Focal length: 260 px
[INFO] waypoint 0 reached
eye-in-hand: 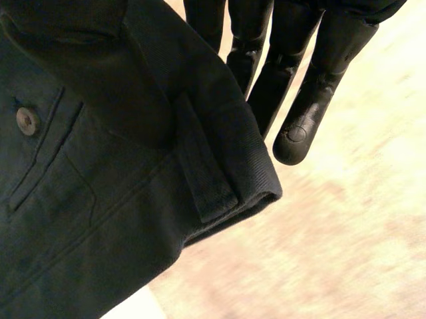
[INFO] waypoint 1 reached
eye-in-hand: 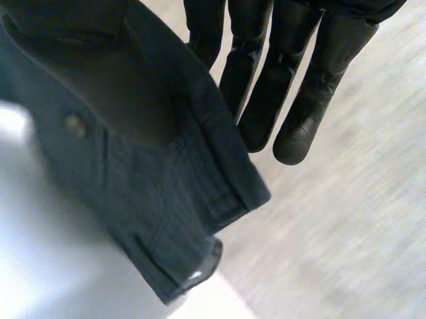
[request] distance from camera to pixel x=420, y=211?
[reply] 17.5 inches.
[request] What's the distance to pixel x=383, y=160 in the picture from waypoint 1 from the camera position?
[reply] 18.4 inches.
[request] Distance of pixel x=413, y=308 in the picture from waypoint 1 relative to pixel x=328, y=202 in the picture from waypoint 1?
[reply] 8.4 inches.
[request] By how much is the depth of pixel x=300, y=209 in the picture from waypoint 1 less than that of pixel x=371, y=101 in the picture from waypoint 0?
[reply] 4.7 inches.
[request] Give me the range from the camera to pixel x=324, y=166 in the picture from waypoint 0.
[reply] 25.2 inches.
